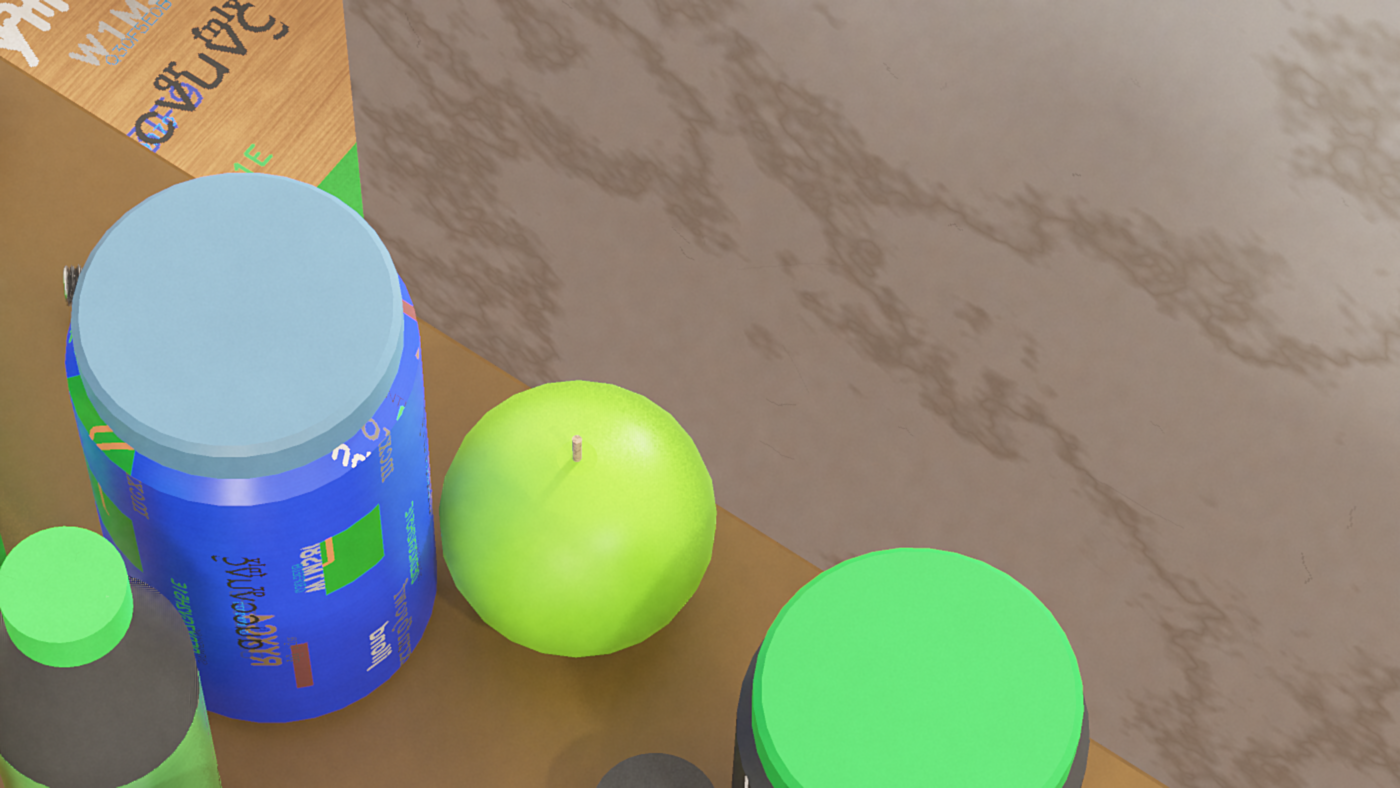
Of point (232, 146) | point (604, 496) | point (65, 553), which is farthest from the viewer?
point (232, 146)

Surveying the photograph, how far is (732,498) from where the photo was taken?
168.4 centimetres

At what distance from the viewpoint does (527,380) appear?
172.0 centimetres

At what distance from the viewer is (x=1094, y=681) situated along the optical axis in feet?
5.271

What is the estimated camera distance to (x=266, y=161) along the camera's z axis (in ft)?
6.780

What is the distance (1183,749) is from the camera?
1.604 m

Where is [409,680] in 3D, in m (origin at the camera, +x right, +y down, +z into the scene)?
(-0.078, 0.077, 1.077)

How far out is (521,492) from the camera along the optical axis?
1.032m

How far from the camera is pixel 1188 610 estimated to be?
59.53 inches

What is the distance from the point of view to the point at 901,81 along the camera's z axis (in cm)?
135.0

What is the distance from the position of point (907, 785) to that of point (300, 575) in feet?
0.528

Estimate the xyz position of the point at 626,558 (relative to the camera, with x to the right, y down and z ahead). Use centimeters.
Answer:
(-1.9, 4.2, 103.2)

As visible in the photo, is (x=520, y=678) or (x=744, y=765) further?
(x=520, y=678)

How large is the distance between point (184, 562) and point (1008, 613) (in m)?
0.203

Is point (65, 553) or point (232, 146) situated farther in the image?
point (232, 146)

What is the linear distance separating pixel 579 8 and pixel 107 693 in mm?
556

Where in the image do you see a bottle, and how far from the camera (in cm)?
(95, 674), 93.6 cm

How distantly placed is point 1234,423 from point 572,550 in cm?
42.1
